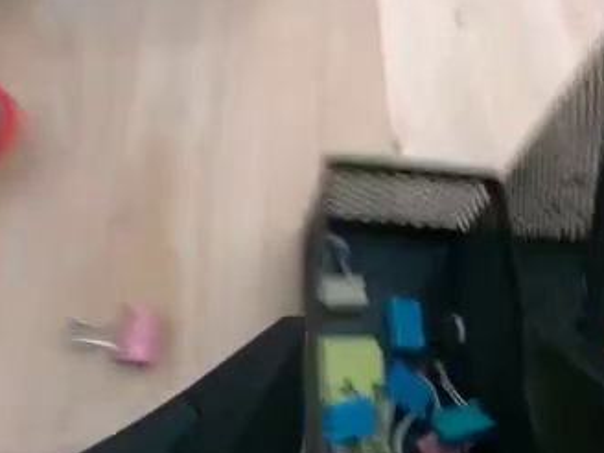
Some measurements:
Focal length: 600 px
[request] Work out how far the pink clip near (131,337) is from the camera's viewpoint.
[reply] Looks like 169 millimeters.
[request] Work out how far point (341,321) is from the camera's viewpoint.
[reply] Looks like 180 millimeters.
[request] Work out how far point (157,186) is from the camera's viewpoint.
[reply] Looks like 196 millimeters.
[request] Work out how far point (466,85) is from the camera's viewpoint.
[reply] Looks like 244 millimeters.
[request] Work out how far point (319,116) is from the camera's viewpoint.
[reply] Looks like 222 millimeters.
